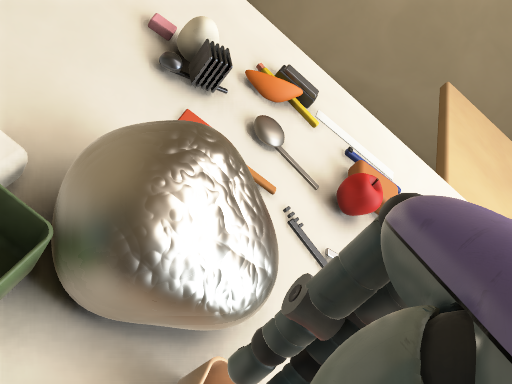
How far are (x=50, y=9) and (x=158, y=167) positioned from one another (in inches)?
11.04

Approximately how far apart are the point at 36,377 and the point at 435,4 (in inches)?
101.99

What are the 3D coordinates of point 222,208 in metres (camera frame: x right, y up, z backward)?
(-0.025, -0.013, -0.356)

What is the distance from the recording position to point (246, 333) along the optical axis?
1.333 ft

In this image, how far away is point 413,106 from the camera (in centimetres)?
272.3

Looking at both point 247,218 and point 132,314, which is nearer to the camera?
point 132,314

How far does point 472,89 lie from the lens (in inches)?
101.04

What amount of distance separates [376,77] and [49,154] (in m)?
2.545

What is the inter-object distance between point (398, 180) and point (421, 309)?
69.5 cm

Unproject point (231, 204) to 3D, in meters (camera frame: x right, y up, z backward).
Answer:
(-0.019, -0.010, -0.366)

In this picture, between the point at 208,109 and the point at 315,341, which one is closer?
the point at 315,341

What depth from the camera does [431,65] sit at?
2.568 meters

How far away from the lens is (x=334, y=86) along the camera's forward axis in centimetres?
81.2

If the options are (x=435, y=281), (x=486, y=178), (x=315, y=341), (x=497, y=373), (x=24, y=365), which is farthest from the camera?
(x=486, y=178)

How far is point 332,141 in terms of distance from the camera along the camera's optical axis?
695 mm

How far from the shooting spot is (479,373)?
2.70 inches

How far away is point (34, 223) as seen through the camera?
304mm

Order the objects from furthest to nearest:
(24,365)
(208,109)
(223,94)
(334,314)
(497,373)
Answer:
1. (223,94)
2. (208,109)
3. (24,365)
4. (334,314)
5. (497,373)

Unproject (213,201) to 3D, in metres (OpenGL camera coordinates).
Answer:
(-0.032, -0.007, -0.351)

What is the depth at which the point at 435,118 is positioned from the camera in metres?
2.719

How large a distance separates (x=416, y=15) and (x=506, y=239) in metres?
2.670

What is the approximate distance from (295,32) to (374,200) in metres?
2.340
